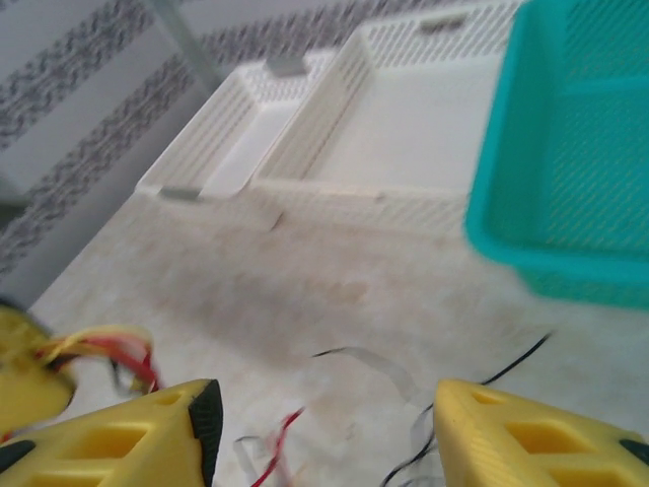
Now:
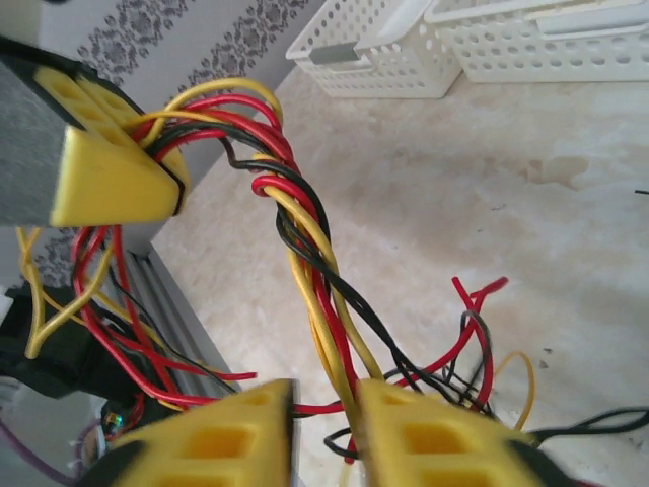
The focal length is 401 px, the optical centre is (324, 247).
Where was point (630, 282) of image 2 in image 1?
[393, 371]
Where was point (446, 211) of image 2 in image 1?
[279, 325]
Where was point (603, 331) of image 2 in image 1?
[381, 406]
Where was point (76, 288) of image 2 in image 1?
moved
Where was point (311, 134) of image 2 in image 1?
[162, 253]
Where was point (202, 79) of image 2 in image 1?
[42, 195]
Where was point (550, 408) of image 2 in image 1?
[355, 468]
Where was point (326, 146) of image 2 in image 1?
[177, 265]
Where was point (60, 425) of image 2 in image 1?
out of view
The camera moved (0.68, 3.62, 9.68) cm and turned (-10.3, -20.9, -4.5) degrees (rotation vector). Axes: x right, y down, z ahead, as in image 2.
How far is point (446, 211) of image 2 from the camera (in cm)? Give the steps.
Match in image 1: (279, 325)
Lens distortion: small
Without the rotation = (279, 325) rotated by (10.3, 20.9, 4.5) degrees = (424, 254)
Parallax in y = 254 − 211 = 43 px
Pixels from centre = 254 − 247 = 7 px
Depth = (focal length × move down − pixels from centre × move ahead) / parallax = (401 × 3.62 − 7 × 9.68) / 43 = (1451.62 − 67.76) / 43 = 1383.86 / 43 = 32.2 cm
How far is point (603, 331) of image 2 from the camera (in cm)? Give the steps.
Match in image 1: (381, 406)
Lens distortion: small
Without the rotation = (381, 406) rotated by (10.3, 20.9, 4.5) degrees = (526, 351)
Parallax in x = 526 − 603 = -77 px
Pixels from centre = 526 − 324 = 202 px
Depth = (focal length × move right − pixels from centre × move ahead) / parallax = (401 × 0.68 − 202 × 9.68) / (-77) = (272.68 − 1955.36) / (-77) = -1682.68 / (-77) = 21.9 cm
